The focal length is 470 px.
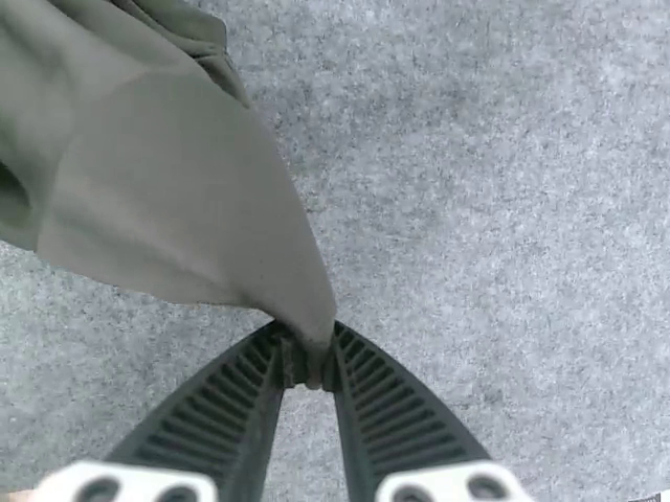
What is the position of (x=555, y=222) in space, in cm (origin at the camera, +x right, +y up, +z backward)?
(13.3, 1.9, -30.0)

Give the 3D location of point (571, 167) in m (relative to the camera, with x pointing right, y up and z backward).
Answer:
(0.141, 0.052, -0.296)

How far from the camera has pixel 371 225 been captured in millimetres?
276

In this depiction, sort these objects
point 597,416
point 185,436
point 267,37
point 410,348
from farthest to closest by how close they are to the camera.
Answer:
point 597,416, point 410,348, point 267,37, point 185,436

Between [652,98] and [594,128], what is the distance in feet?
0.149

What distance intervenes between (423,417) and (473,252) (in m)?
0.210

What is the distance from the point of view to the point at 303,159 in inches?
10.28

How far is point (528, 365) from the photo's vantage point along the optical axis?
1.028 feet

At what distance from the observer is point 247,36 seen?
9.64 inches

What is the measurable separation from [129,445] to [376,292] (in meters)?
0.210

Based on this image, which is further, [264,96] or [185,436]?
[264,96]

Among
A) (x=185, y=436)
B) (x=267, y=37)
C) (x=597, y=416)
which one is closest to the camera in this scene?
(x=185, y=436)

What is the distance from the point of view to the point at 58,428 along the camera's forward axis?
0.257m

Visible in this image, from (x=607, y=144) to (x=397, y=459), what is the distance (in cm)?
28.4

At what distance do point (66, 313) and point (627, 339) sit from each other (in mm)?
350

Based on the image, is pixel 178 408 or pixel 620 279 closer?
pixel 178 408

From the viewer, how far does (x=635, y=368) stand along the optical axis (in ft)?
1.085

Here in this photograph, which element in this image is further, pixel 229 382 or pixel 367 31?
pixel 367 31

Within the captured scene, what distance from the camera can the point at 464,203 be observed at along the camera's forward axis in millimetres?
285

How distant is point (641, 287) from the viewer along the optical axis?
320mm

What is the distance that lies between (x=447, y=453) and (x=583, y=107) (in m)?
0.272

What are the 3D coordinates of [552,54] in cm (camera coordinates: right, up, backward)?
(12.3, 11.7, -28.0)

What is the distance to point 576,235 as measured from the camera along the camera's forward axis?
304 millimetres
